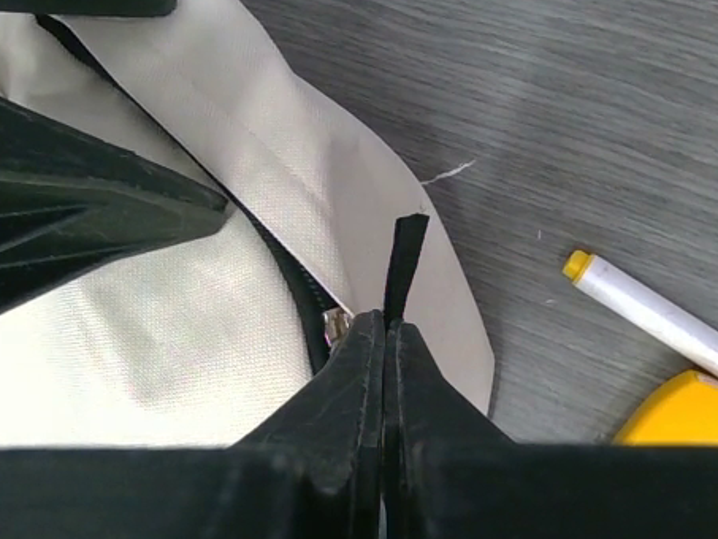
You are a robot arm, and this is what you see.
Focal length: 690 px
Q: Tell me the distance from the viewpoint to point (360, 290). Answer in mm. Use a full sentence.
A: The depth of point (360, 290) is 173 mm.
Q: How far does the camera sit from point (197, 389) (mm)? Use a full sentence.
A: The distance between the lens and point (197, 389) is 177 mm.
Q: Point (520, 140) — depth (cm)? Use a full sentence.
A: Relative to the camera, point (520, 140) sits at a depth of 24.5 cm.
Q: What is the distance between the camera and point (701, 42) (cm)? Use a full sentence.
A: In this image, the depth of point (701, 42) is roughly 22.0 cm.
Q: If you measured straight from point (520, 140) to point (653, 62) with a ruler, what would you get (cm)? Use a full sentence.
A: The 3D distance between point (520, 140) and point (653, 62) comes to 5.2 cm.
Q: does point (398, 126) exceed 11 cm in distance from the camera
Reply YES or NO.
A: YES.
